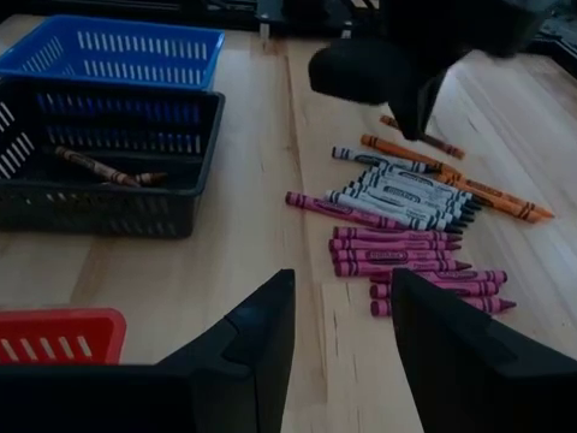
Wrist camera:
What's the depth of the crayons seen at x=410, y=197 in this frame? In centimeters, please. 29.1 centimeters
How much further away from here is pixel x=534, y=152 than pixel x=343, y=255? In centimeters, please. 12.0 centimeters
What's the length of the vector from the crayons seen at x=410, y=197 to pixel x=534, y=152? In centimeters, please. 17.1 centimeters
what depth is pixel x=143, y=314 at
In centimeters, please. 21.5 centimeters
